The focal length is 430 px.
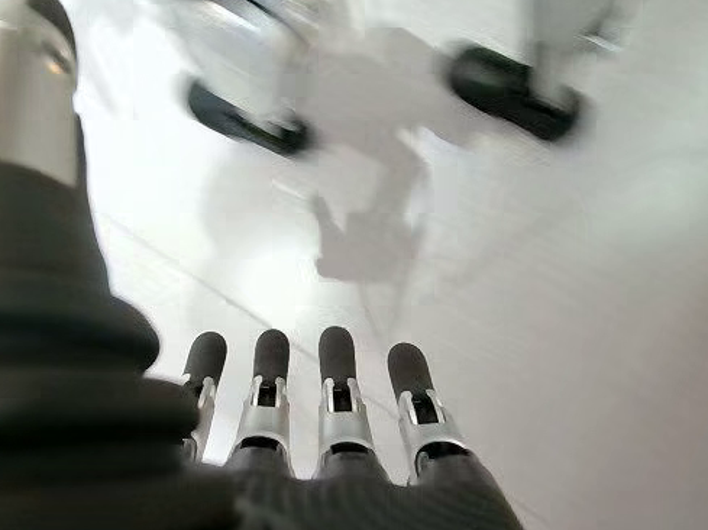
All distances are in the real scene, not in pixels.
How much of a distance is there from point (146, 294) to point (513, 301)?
18.11 inches

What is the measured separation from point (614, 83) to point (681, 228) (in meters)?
0.184

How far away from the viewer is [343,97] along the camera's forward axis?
56.0cm

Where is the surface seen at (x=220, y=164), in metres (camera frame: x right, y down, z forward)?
(-0.178, -0.136, 0.563)

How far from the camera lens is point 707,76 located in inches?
22.62

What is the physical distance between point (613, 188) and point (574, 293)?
0.128m

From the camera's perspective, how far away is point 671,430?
54.2 cm

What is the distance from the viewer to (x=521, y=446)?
1.744 feet

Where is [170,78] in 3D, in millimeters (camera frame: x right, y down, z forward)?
(-239, -243, 541)

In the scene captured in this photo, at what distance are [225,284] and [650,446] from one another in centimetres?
54.2

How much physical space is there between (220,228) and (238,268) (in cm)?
6.0

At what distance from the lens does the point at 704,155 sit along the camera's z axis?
0.567 metres

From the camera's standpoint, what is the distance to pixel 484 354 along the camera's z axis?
538 mm

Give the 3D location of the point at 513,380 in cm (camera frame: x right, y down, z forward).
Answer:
(18.5, 13.7, 53.8)

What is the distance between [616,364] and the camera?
1.799 feet

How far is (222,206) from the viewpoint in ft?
1.849

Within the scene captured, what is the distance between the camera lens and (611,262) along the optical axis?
55.6 cm

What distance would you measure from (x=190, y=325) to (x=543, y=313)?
17.25 inches
